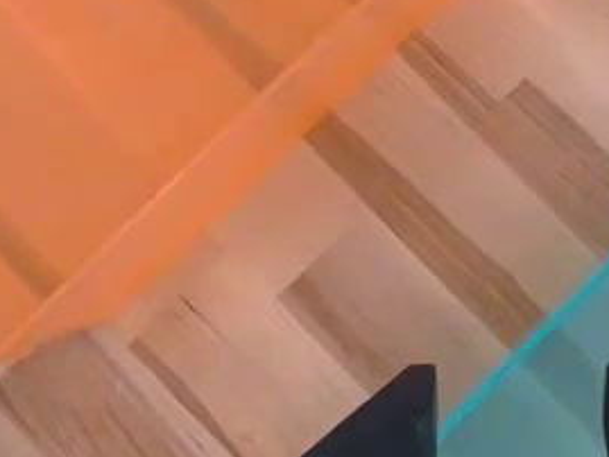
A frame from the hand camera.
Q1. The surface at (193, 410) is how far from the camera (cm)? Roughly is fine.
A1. approx. 25 centimeters

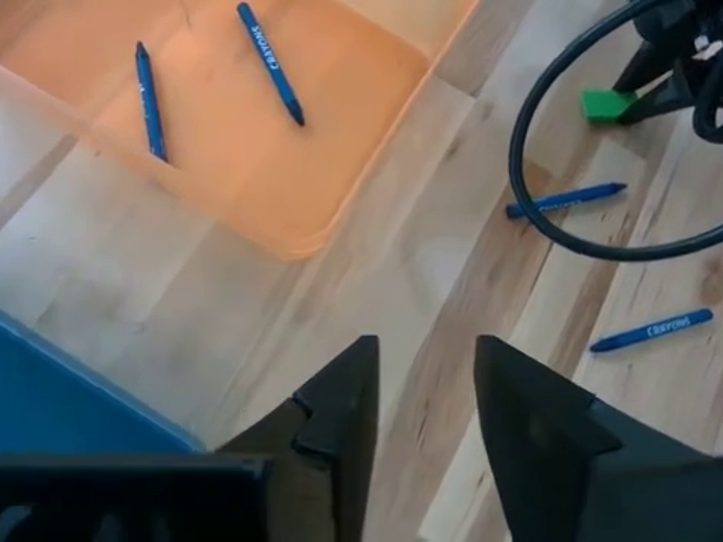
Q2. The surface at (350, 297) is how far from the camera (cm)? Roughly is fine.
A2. approx. 28 centimeters

